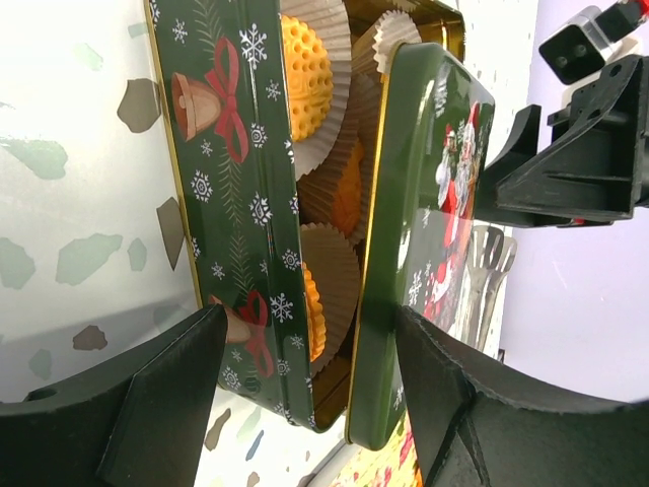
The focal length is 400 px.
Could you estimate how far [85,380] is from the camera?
0.08 m

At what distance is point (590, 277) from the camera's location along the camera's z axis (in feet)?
2.49

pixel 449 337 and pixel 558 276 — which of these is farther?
pixel 558 276

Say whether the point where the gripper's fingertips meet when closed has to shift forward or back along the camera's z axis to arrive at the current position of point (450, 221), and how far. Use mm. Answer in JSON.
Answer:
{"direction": "forward", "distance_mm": 47}

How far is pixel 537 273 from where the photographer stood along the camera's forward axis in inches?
31.82

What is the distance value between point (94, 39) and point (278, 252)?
84mm

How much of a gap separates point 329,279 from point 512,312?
2.586 ft

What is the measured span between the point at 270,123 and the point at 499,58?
51.5cm

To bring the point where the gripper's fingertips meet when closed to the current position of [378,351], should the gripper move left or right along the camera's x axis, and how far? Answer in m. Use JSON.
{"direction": "right", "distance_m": 0.027}

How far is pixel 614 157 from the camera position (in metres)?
0.24

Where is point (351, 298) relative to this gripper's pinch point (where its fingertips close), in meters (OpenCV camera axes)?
(0.018, 0.000, 0.035)

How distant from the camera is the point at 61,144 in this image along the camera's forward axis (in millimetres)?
114

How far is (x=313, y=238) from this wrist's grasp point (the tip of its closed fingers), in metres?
0.04

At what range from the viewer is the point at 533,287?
2.687 feet

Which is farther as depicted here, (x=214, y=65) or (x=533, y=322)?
(x=533, y=322)

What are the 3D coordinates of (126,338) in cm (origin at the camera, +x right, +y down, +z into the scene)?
(-7.3, 3.2, 13.9)

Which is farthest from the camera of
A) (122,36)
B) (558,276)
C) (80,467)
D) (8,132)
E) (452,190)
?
(558,276)

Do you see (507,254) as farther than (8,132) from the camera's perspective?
Yes

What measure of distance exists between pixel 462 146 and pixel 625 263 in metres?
0.73

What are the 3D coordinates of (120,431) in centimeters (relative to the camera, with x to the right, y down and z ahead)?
(-3.9, 3.4, 7.2)

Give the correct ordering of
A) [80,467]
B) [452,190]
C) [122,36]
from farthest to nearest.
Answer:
[452,190] > [122,36] > [80,467]

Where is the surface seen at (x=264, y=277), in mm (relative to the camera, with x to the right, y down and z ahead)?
(-23, 11, 136)

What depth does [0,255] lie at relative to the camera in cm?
10.6

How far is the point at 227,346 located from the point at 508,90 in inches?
23.29

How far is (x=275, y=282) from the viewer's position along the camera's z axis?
0.13 metres

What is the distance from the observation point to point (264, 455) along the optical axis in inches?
8.44

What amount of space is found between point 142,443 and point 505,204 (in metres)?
0.22
